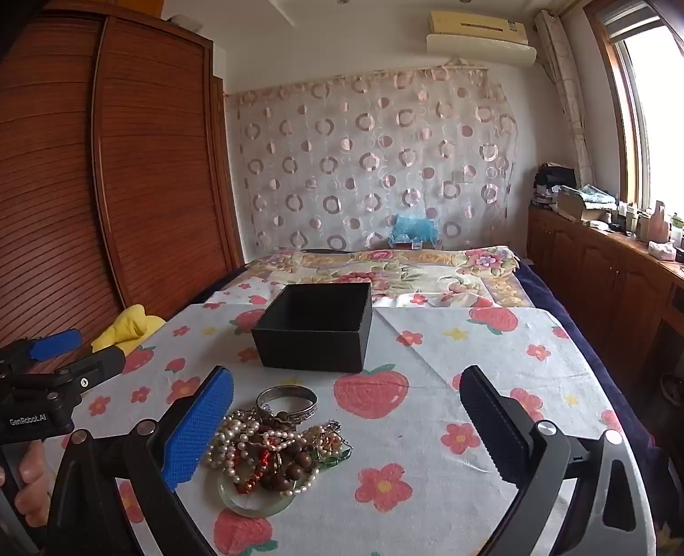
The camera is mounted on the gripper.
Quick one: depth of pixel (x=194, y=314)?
approximately 0.486 metres
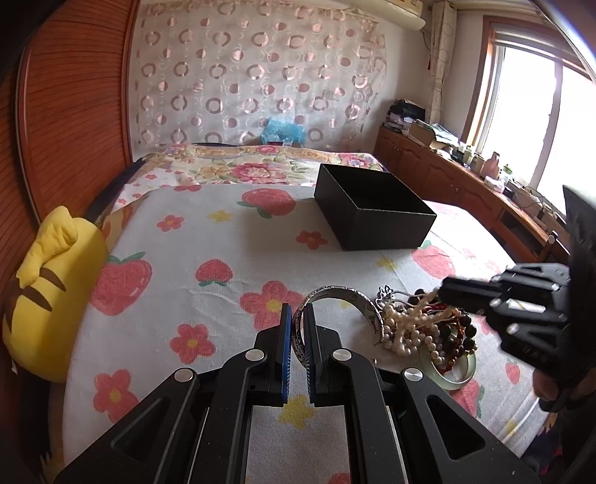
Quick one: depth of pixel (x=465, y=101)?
approximately 1.259 metres
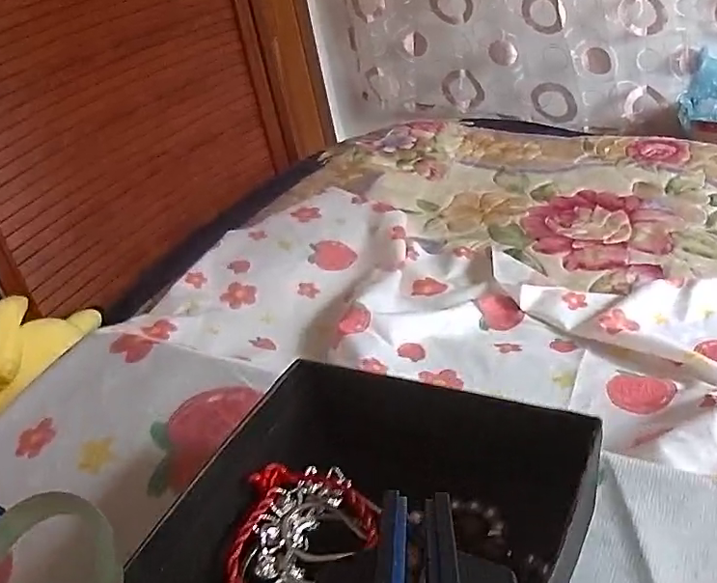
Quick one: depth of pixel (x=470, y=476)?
approximately 0.214 metres
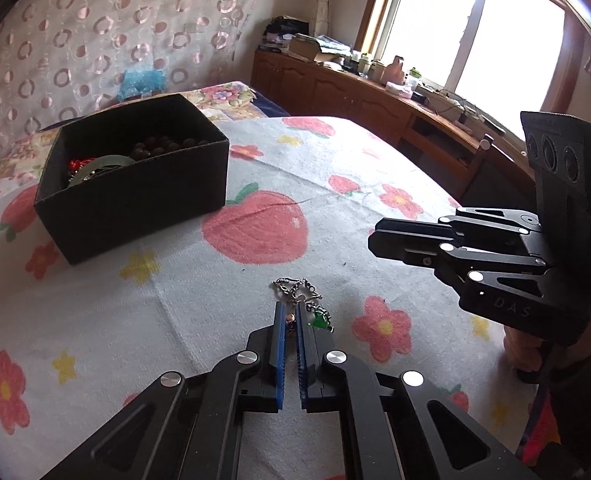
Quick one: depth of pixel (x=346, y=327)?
approximately 0.137 metres
